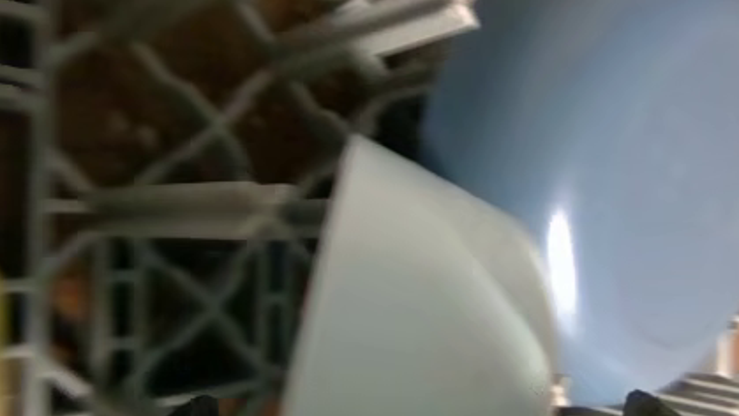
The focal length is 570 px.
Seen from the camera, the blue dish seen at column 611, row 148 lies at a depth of 18 cm.
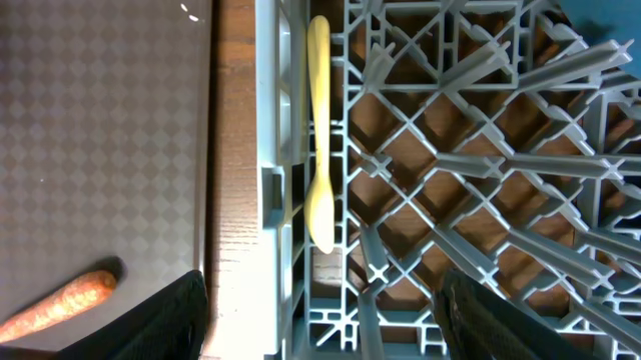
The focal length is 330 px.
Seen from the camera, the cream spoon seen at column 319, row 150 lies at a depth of 22 cm.
